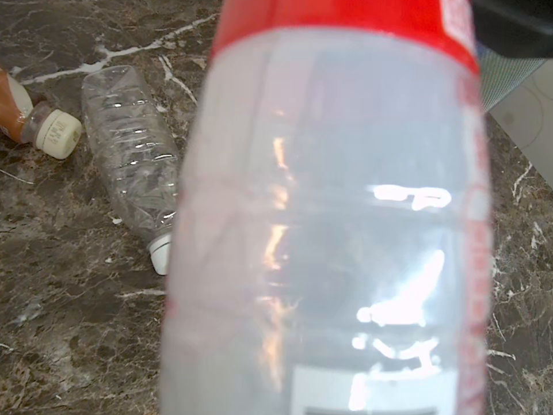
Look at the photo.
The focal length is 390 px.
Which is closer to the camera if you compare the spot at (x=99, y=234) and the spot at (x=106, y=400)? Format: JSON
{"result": "spot at (x=106, y=400)"}
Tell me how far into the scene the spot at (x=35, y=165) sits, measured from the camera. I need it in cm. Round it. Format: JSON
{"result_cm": 31}
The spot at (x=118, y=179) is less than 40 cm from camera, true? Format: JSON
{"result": true}
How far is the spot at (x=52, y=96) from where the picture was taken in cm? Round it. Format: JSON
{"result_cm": 35}
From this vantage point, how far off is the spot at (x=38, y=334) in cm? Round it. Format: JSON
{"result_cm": 26}
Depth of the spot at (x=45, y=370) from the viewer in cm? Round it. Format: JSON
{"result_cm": 25}
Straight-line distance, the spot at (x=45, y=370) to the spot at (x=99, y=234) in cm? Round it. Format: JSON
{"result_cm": 9}
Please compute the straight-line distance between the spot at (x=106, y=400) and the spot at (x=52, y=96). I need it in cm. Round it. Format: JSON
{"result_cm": 24}
